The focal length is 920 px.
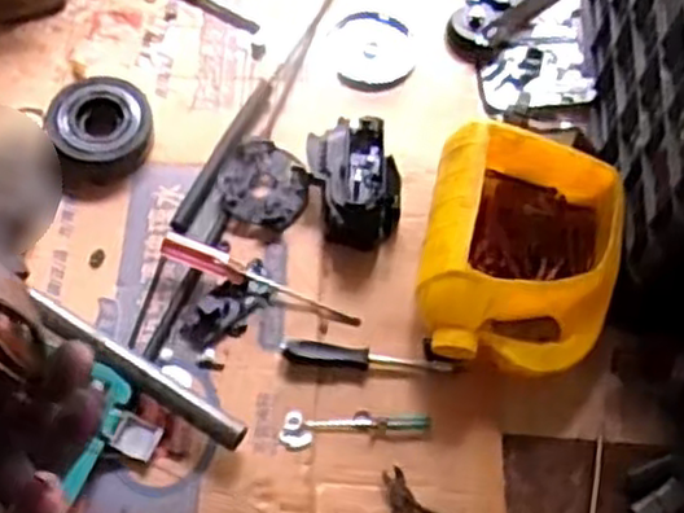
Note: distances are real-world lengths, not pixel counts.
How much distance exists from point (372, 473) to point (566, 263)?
0.286m

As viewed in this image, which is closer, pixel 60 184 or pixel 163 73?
pixel 60 184

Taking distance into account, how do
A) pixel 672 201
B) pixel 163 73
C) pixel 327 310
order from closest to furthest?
pixel 672 201
pixel 327 310
pixel 163 73

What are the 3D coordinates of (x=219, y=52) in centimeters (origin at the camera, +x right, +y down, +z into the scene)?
(-13.7, -22.8, 103.1)

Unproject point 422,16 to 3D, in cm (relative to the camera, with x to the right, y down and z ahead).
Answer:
(9.3, -27.6, 105.6)

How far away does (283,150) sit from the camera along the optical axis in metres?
0.945

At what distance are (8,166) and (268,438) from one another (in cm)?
38.8

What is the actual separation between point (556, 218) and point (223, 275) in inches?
13.35

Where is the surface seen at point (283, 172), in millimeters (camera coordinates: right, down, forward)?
(-60, -85, 934)

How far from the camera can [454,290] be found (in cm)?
79.0

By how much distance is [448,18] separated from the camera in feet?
3.456

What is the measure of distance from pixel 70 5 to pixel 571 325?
0.661 m

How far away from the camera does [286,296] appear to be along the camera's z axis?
0.882 metres

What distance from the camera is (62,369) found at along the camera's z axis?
1.101 feet

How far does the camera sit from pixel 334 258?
35.67 inches

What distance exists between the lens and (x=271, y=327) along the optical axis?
0.863m

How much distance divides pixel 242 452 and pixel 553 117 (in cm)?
50.9

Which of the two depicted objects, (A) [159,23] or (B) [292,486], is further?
(A) [159,23]

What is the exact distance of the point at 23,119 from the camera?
0.969 m

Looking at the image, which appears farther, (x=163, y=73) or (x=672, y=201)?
(x=163, y=73)

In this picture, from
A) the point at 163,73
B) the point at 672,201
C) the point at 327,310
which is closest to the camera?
the point at 672,201

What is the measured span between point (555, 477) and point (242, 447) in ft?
0.926

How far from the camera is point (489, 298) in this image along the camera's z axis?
0.807m
